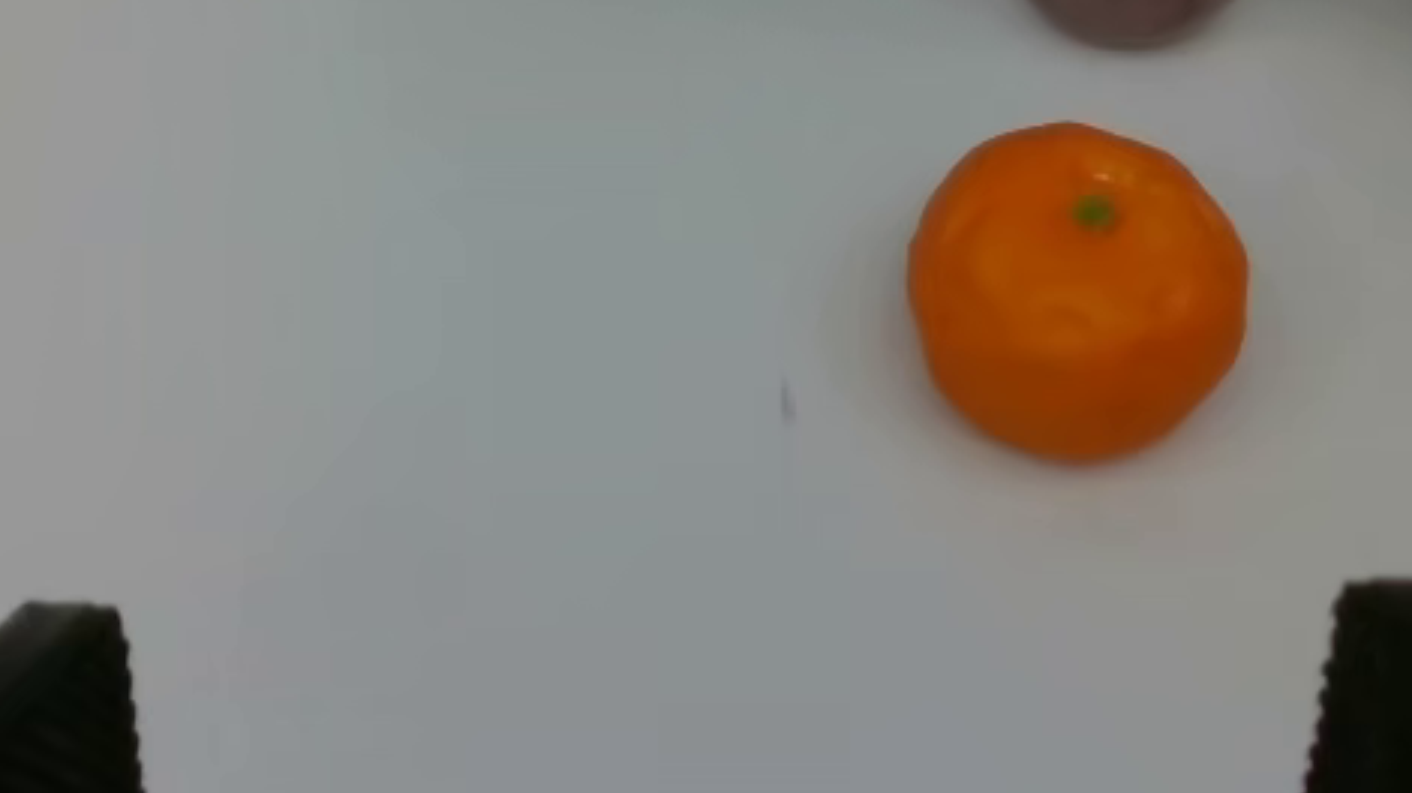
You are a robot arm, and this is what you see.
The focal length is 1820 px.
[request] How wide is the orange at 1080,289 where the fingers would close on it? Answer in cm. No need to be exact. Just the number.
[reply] 7
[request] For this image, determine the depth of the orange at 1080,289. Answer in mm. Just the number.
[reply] 392
